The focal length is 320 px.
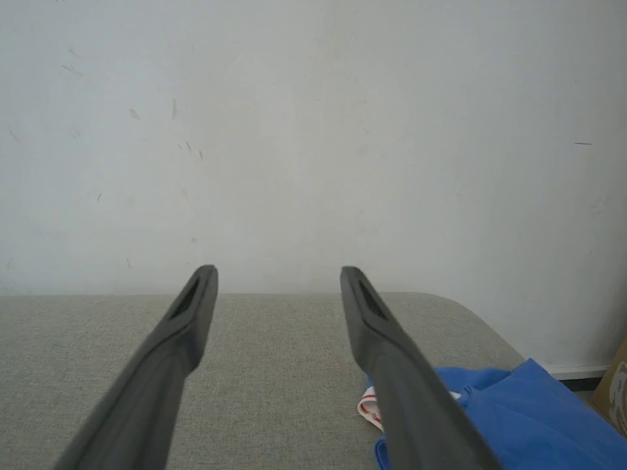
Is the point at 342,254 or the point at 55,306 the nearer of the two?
the point at 55,306

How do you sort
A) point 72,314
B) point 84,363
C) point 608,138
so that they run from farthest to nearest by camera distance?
point 608,138
point 72,314
point 84,363

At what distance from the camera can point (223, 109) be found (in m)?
0.488

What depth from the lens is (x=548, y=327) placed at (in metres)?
0.731

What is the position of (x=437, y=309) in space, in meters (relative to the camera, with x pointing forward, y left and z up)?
(0.499, -0.184, -0.112)

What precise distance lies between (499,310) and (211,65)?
713 mm

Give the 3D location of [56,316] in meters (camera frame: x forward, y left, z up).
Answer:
(0.378, 0.331, -0.106)

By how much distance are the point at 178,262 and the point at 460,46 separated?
0.587 metres

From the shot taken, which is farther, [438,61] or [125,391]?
[438,61]

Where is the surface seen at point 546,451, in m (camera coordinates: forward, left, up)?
(0.231, -0.162, -0.151)

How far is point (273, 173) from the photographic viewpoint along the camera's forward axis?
1.757 ft

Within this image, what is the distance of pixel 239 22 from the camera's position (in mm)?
449

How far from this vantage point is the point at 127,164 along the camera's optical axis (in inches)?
19.59

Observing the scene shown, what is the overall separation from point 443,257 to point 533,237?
174 millimetres

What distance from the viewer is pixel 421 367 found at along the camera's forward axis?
71 millimetres

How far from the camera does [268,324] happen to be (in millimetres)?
399

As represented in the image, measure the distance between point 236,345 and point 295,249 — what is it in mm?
264

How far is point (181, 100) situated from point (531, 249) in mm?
686

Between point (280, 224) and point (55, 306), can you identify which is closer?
point (55, 306)

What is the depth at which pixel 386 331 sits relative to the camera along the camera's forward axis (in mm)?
80

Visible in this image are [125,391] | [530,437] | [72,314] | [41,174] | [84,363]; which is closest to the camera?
[125,391]

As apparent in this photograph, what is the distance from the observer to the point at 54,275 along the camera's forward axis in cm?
55.1

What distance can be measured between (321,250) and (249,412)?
0.358 meters
